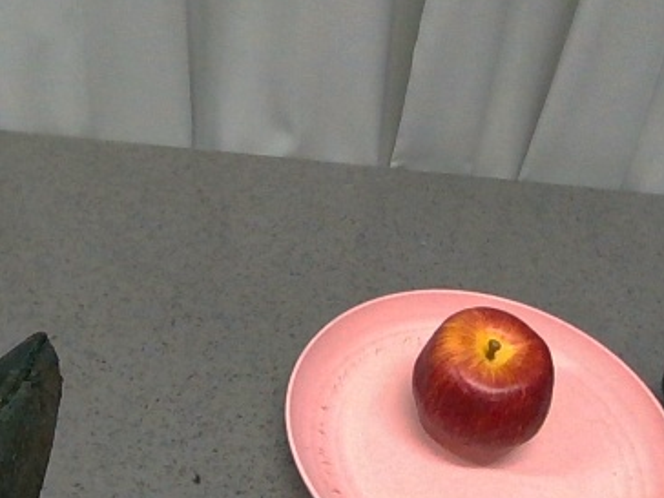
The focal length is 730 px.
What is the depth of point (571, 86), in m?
0.649
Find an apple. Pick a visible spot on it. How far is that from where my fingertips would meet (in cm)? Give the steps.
Where the fingertips would meet: pixel (360, 357), depth ≈ 10.2 cm
Apple: pixel (484, 373), depth ≈ 39.2 cm
Ahead = object depth − fingertip depth = 39.2 − 10.2 = 29.0 cm
Right of the fingertips ≈ 9.6 cm
Down from the fingertips ≈ 6.1 cm
Straight-line distance = √(ahead² + right² + down²) = √(29.0² + 9.6² + 6.1²) = 31.2 cm
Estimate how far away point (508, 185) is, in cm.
71.5
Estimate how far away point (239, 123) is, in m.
0.742
